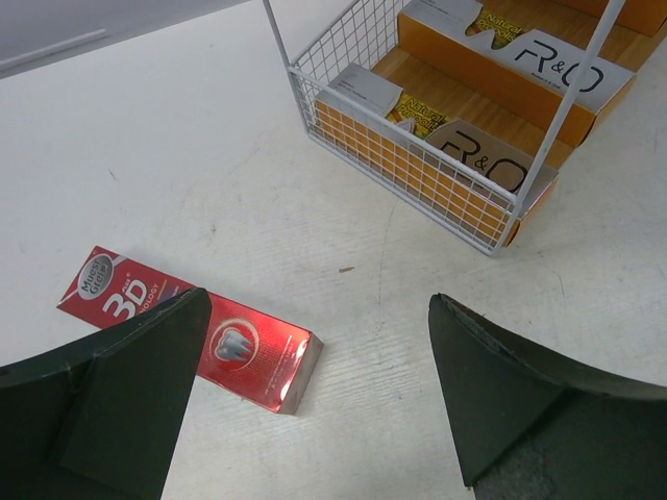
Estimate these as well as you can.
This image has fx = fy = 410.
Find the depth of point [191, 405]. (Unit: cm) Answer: The camera is separated from point [191, 405] by 30.2 centimeters.
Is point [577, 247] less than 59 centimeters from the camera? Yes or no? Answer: Yes.
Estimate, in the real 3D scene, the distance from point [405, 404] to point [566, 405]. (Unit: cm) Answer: The distance from point [405, 404] to point [566, 405] is 22.8 centimeters.
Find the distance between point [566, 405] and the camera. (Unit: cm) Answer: Point [566, 405] lies at roughly 6.5 centimeters from the camera.
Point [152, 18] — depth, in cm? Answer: From where the picture was taken, point [152, 18] is about 50.4 centimeters away.
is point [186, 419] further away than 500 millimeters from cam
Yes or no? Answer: No.
